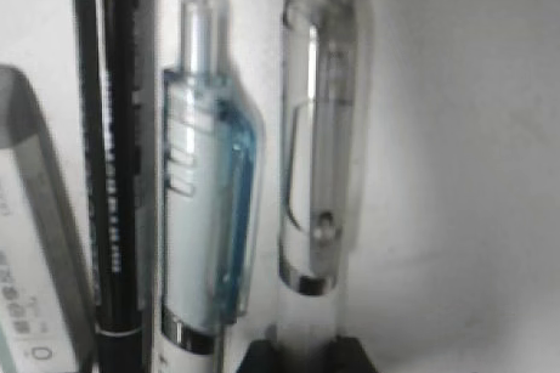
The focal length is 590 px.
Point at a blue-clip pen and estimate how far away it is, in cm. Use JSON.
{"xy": [197, 236], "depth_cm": 10.3}
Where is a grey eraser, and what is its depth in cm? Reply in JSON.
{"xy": [7, 231], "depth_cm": 10.0}
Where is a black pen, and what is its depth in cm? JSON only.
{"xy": [122, 210], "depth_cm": 10.2}
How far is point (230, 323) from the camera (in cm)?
11.5
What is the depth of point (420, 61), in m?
0.095
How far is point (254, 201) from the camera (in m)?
0.106
